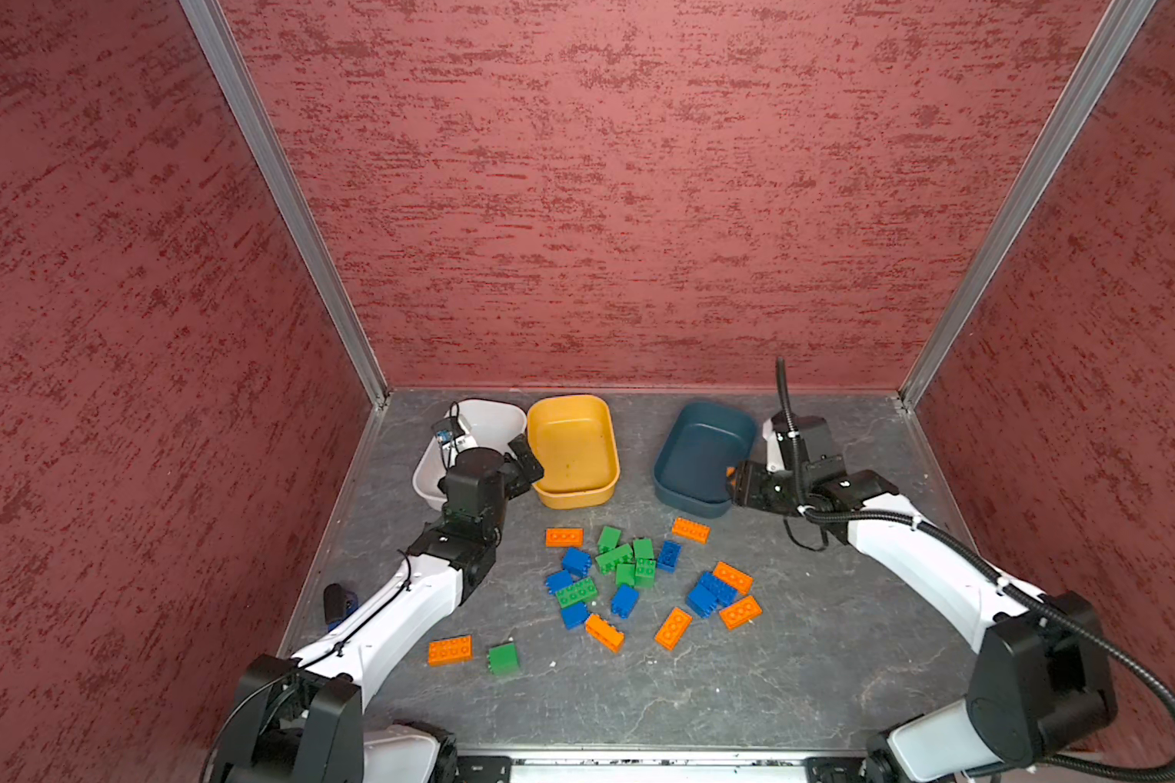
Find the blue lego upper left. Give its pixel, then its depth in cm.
(575, 561), 95.9 cm
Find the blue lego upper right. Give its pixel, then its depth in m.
(671, 551), 0.976 m
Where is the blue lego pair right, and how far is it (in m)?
(709, 594), 0.913 m
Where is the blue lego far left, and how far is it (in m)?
(558, 581), 0.940 m
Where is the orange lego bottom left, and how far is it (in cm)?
(602, 631), 87.2 cm
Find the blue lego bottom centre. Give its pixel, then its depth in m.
(624, 600), 0.931 m
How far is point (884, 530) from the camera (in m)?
0.57
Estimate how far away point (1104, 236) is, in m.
0.78
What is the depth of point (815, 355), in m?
1.19
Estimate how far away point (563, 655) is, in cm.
87.0
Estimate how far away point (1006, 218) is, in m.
0.94
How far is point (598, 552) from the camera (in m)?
0.98
